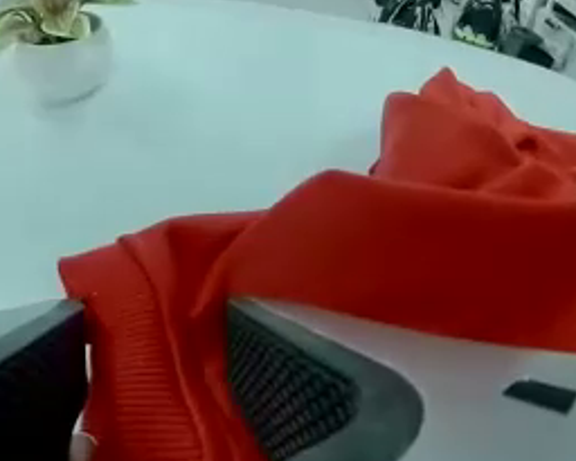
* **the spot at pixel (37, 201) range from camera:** 129 mm
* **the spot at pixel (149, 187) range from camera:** 153 mm
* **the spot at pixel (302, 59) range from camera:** 257 mm
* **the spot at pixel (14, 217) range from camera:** 121 mm
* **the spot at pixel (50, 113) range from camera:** 158 mm
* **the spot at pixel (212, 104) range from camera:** 199 mm
